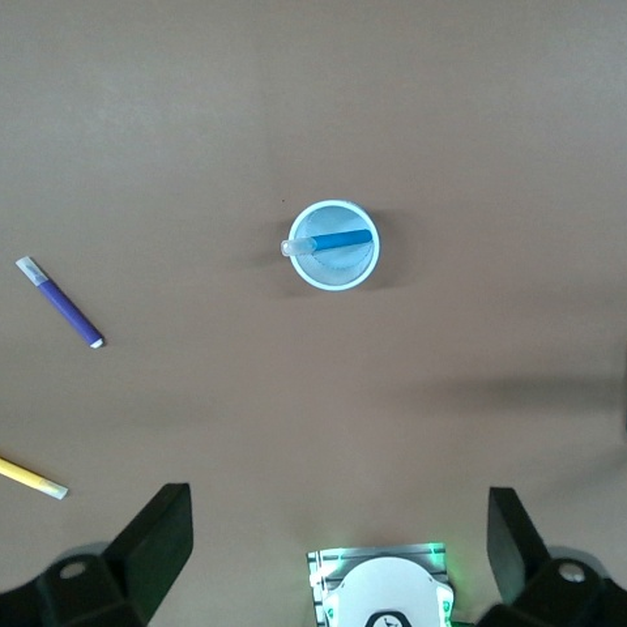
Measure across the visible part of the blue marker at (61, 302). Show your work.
True span: about 13.5 cm
Edge pixels: (21, 258), (100, 345)
Apparent span = sqrt((100 - 21)^2 + (345 - 258)^2) = 118 px
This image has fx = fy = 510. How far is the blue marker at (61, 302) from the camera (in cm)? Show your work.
Depth = focal length * true span / apparent span = 510 * 13.5 / 118 = 58.3 cm
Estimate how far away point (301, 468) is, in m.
0.679
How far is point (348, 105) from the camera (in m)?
0.555
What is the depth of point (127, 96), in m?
0.550
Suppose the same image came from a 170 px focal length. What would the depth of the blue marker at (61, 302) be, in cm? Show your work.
Depth = focal length * true span / apparent span = 170 * 13.5 / 118 = 19.4 cm
